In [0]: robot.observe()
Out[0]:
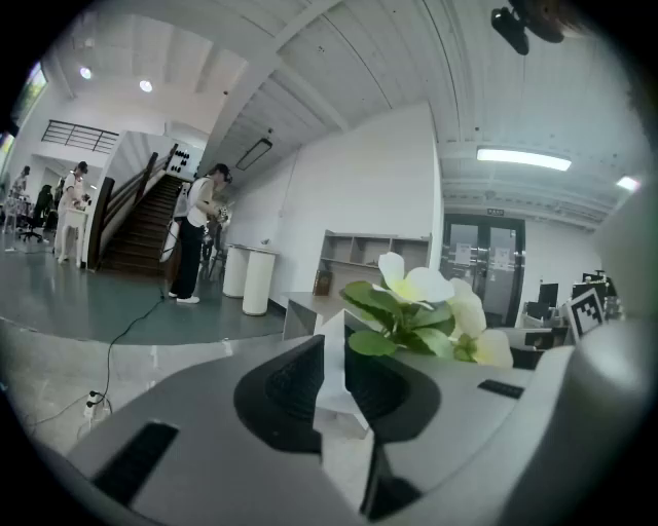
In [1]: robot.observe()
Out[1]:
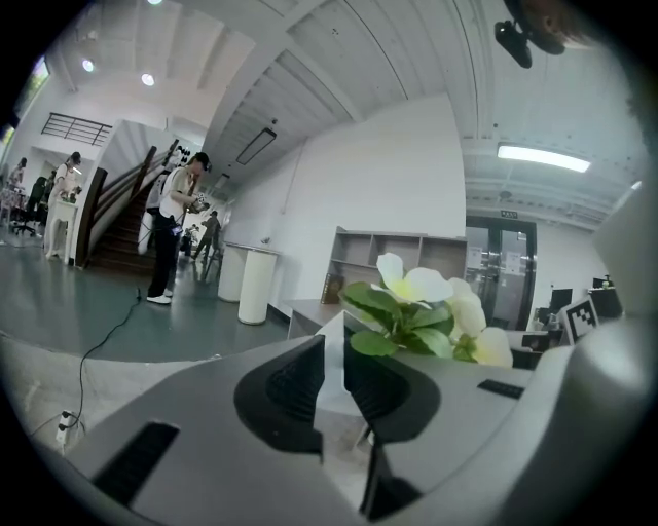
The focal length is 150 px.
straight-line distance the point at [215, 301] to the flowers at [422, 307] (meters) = 2.22
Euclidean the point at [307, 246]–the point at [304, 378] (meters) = 1.54
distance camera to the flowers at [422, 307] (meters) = 0.09
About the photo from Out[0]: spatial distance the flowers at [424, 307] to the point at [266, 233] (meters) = 2.63
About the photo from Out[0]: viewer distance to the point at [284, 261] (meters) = 1.99
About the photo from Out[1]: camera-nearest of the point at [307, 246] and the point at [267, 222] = point at [307, 246]
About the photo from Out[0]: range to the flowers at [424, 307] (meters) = 0.09
